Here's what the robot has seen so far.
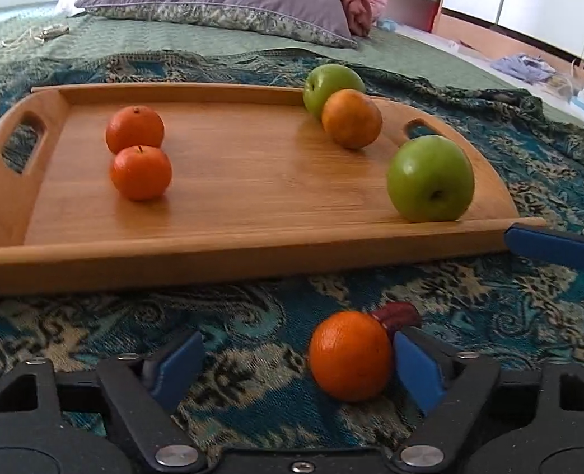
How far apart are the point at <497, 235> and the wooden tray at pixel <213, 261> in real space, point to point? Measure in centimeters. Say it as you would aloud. eighteen centimetres
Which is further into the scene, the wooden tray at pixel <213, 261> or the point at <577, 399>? the wooden tray at pixel <213, 261>
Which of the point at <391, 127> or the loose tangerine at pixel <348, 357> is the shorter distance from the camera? the loose tangerine at pixel <348, 357>
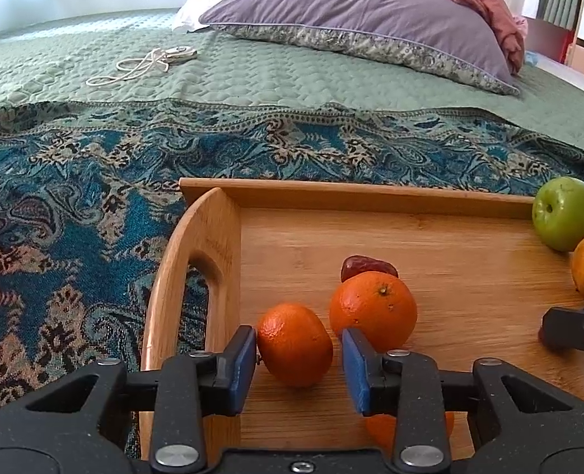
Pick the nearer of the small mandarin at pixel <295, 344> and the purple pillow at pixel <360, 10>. the small mandarin
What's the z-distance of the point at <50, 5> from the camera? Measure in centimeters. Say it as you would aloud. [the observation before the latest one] one hundred ten centimetres
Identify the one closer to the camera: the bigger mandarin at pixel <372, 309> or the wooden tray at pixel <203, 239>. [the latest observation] the bigger mandarin
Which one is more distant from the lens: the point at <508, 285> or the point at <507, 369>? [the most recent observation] the point at <508, 285>
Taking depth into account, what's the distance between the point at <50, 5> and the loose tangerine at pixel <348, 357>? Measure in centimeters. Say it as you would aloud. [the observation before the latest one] one hundred fifty-four centimetres
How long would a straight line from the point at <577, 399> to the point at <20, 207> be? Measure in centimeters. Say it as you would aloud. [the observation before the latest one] twenty-five centimetres
